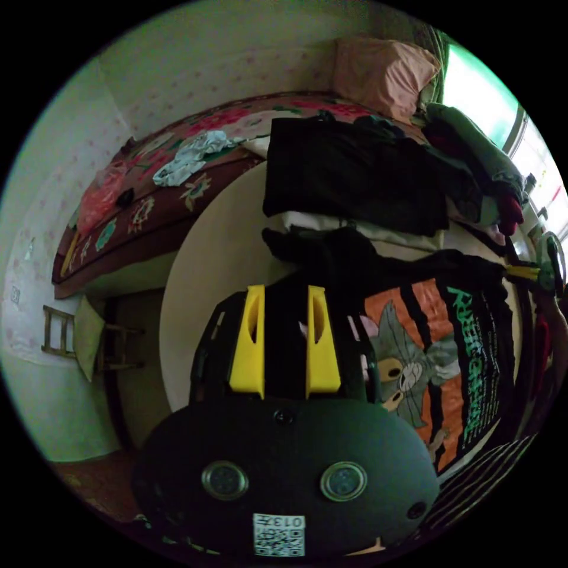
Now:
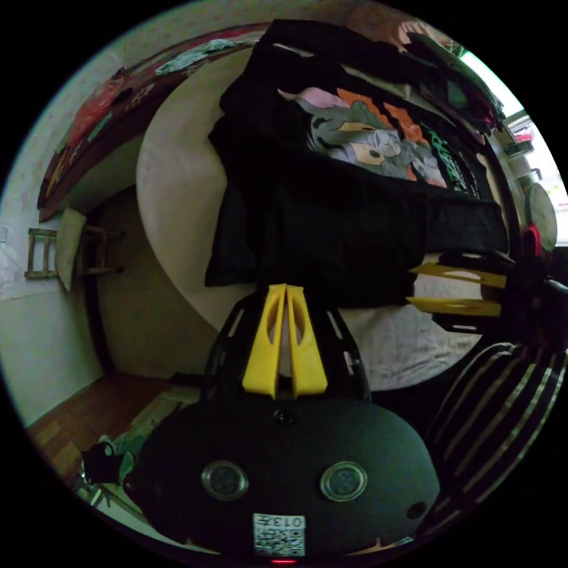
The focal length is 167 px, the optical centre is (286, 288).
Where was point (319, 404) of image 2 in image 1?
on the gripper
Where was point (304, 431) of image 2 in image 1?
on the gripper
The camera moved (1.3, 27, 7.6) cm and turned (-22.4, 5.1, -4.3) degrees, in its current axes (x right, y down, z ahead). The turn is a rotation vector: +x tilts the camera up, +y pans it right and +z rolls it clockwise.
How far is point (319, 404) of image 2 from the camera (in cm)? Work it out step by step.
Same point in image 1: it moves with the camera, so can't triangulate
Estimated depth ~ 4.8 cm
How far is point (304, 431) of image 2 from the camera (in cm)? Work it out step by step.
Same point in image 1: it moves with the camera, so can't triangulate
Estimated depth ~ 4.1 cm
